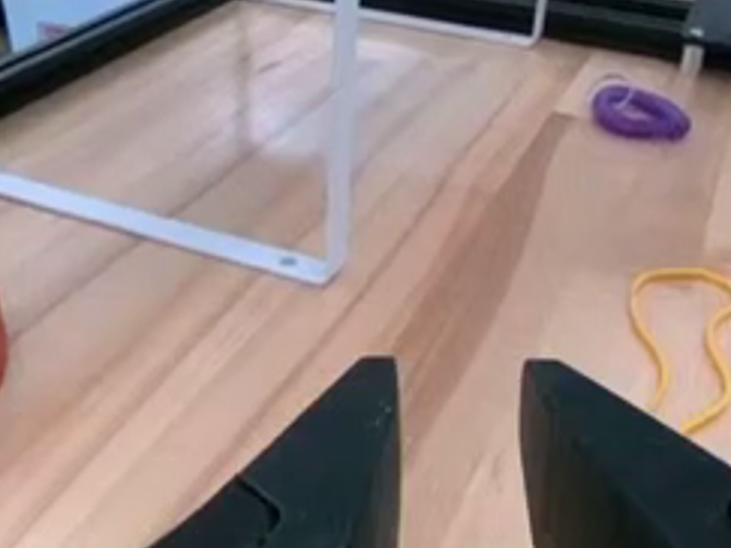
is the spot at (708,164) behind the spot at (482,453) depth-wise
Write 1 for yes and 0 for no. 1
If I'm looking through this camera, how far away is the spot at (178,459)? roughly 0.292 m
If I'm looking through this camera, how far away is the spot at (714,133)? roughly 0.511 m
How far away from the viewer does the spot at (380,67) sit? roughly 0.574 m
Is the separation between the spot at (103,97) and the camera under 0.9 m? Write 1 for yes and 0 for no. 1
